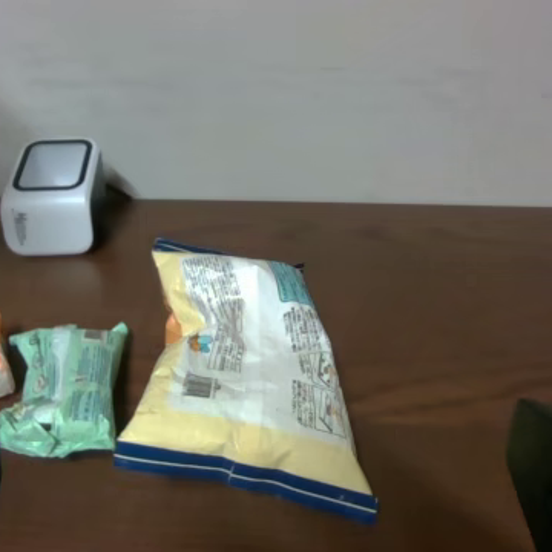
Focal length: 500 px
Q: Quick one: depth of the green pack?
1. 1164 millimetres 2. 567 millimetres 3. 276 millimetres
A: 3. 276 millimetres
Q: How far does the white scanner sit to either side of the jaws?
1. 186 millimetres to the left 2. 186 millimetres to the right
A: 1. 186 millimetres to the left
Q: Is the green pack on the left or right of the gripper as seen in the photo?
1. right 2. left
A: 2. left
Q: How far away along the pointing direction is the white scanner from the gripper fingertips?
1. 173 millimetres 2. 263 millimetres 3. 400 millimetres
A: 3. 400 millimetres
